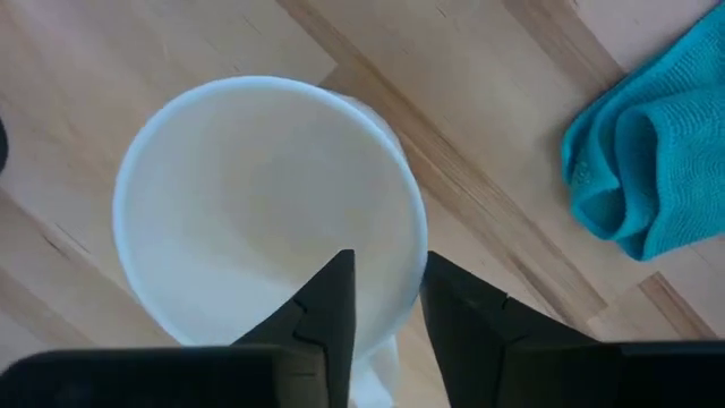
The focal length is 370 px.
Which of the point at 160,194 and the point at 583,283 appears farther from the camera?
the point at 583,283

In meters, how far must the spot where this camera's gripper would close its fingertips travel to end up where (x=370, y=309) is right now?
0.019

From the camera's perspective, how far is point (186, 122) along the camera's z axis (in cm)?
10.1

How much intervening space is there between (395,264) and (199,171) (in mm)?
72

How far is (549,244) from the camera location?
187mm

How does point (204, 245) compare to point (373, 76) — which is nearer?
point (204, 245)

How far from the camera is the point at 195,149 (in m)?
0.114

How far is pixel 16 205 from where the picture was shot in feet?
0.680

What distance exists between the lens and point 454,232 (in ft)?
0.622

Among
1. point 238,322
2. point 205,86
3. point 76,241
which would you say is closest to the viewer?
point 205,86

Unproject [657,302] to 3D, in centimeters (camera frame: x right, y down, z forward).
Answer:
(15.5, 5.1, 19.1)

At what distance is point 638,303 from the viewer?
7.55 inches

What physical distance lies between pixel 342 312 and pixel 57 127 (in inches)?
8.12

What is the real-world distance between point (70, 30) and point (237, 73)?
8.5 centimetres

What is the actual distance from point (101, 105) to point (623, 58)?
250 millimetres

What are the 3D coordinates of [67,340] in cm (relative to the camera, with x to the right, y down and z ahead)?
(-18.5, 8.6, 23.1)

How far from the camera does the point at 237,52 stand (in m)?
0.174

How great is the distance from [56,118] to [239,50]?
10.7 cm

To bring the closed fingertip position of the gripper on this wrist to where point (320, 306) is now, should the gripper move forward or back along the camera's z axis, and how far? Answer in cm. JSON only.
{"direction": "back", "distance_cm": 3.8}

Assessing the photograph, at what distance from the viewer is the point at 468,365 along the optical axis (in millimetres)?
74

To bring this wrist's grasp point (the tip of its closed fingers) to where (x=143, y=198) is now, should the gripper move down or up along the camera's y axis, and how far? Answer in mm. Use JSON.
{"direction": "up", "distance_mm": 20}

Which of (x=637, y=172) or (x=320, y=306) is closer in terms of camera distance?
(x=320, y=306)

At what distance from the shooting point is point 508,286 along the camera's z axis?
195 millimetres

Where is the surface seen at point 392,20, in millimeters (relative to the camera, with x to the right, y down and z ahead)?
(14, -82, 165)

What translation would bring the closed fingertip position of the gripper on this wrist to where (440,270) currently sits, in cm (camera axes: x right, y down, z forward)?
(0.9, -0.2, -1.7)

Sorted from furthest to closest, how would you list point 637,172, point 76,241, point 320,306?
point 76,241 → point 637,172 → point 320,306

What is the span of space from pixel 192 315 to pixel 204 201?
0.039 m
